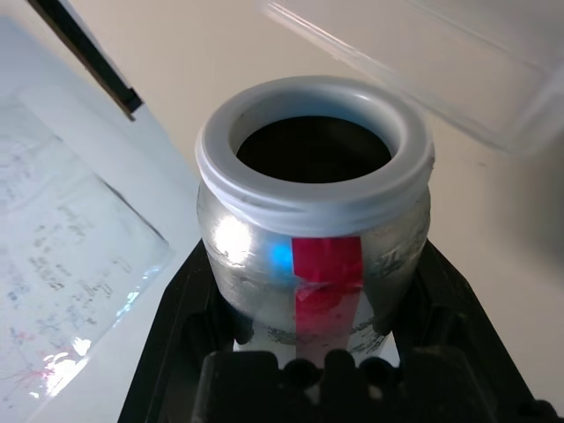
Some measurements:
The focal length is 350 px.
The distance of the surface at x=424, y=273 from the surface at x=409, y=246 is about 2 cm.
The distance of the surface at x=235, y=218 from the surface at x=287, y=115 is about 3 cm.
The distance of the surface at x=275, y=114 from the surface at x=201, y=257 is about 4 cm.
Of the surface at x=409, y=246 and the surface at x=201, y=257, the one farther from the camera is the surface at x=201, y=257.
The estimated depth of the surface at x=235, y=218 from the camera is 7 cm.
The range from the camera to the surface at x=404, y=295 is 9 cm.
The surface at x=424, y=273 has a depth from the camera of 9 cm.
The distance between the lens and the surface at x=287, y=115 is 9 cm.
